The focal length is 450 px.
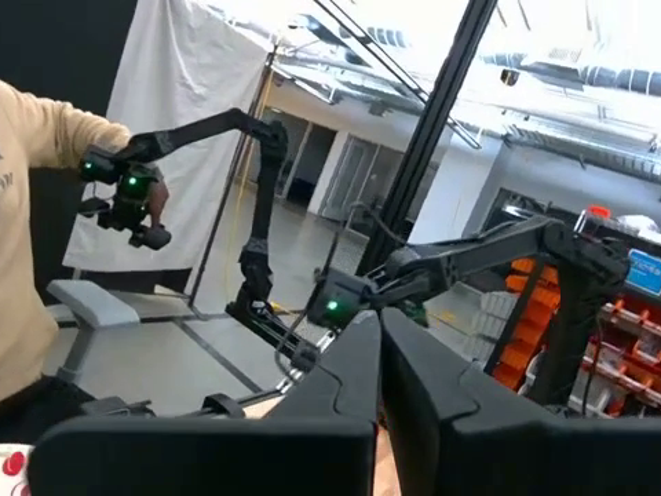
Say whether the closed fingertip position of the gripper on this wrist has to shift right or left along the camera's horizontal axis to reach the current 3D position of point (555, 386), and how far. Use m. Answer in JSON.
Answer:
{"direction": "right", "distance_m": 0.300}

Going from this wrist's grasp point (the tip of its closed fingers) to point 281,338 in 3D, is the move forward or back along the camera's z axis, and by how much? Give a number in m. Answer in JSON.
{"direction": "forward", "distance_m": 0.863}

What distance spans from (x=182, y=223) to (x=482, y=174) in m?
3.46

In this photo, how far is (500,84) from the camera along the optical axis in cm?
470.3

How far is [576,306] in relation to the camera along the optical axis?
586 millimetres

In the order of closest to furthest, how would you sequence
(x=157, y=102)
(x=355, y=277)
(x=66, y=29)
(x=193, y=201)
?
(x=355, y=277) < (x=66, y=29) < (x=157, y=102) < (x=193, y=201)

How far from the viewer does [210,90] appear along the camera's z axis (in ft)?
8.99

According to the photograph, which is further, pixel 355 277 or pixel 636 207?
pixel 636 207

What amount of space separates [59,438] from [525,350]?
322.8cm

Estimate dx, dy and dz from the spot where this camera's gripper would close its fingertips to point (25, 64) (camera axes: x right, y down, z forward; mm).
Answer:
(-1299, -796, 1750)

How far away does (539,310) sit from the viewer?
9.492ft

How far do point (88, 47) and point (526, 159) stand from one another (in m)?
4.42

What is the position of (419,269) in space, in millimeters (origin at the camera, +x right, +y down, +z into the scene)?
(110, 26, 545)

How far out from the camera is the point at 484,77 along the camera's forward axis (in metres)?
4.74

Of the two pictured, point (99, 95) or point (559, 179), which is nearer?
point (99, 95)

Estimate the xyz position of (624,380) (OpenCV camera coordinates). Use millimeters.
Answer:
(1446, 654, 2143)

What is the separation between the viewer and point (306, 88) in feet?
16.08

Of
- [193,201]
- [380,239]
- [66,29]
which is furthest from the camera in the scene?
[193,201]

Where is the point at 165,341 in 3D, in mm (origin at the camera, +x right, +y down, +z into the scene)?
(-1001, 567, 2686)

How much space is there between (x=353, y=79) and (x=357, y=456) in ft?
16.59

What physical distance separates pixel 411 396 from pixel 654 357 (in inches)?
103.69

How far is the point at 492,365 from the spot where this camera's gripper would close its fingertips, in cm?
319.9

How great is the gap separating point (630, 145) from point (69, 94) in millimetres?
4940

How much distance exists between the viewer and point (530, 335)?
2.91m

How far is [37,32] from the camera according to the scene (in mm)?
1852

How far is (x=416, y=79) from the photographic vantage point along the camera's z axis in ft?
15.07

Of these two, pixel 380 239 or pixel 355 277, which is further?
pixel 380 239
